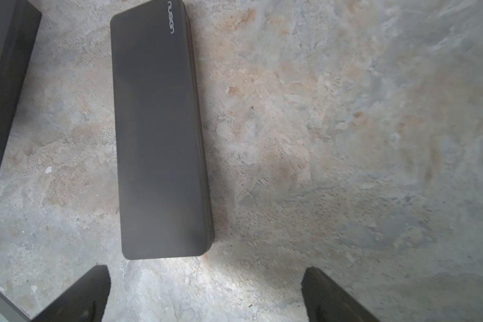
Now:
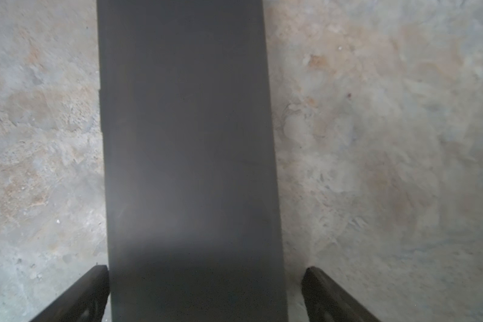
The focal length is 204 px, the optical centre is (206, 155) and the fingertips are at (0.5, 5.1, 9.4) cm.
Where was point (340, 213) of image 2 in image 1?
[251, 176]
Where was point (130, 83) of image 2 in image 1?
[131, 115]
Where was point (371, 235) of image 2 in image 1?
[270, 189]
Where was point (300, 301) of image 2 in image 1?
[230, 232]
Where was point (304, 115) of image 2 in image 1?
[227, 121]
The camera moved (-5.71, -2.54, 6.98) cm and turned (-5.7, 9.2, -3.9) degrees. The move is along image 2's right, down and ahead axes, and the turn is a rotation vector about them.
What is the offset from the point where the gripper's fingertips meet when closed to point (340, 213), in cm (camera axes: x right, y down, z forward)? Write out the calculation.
Match in image 1: (251, 176)
Lens distortion: small
Corrected for the turn = (251, 176) rotated by (5.7, -9.2, 3.9) degrees = (217, 157)
Disparity in x = 217 - 340 = -123 px
Pixels from centre = 217 - 206 = 11 px
Depth = (focal length * move right - pixels from centre * move ahead) / disparity = (204 * (-5.71) - 11 * 6.98) / (-123) = (-1164.84 - 76.78) / (-123) = -1241.62 / (-123) = 10.1 cm
Right of the camera ~ 6.7 cm
Down from the camera ~ 2.6 cm
From the fingertips = (right, down, depth) - fingertips = (6.7, 2.6, 10.1) - (0.5, 5.1, 9.4) = (6.2, -2.5, 0.7) cm
Between the fingers? no
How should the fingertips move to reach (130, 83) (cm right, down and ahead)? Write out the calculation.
Match in image 1: (131, 115)
Lens distortion: small
Corrected for the turn = (131, 115) rotated by (5.7, -9.2, 3.9) degrees = (92, 83)
Disparity in x = 92 - 130 = -38 px
Pixels from centre = 92 - 206 = -114 px
Depth = (focal length * move right - pixels from centre * move ahead) / disparity = (204 * (-5.71) - (-114) * 6.98) / (-38) = (-1164.84 - (-795.72)) / (-38) = -369.12 / (-38) = 9.7 cm
Right of the camera ~ -3.6 cm
Down from the camera ~ -3.2 cm
From the fingertips = (right, down, depth) - fingertips = (-3.6, -3.2, 9.7) - (0.5, 5.1, 9.4) = (-4.1, -8.3, 0.3) cm
Between the fingers? no
